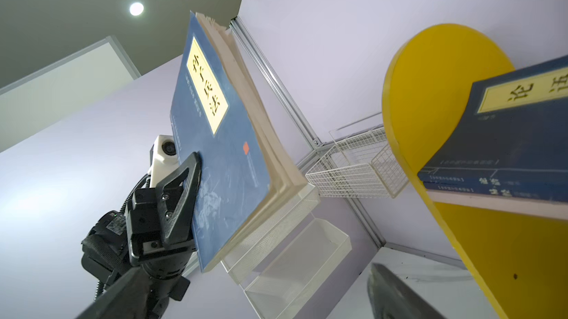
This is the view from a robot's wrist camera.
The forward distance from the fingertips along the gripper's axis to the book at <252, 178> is 5.2 centimetres.
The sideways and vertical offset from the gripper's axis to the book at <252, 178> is 0.0 centimetres to the right and 1.0 centimetres up.
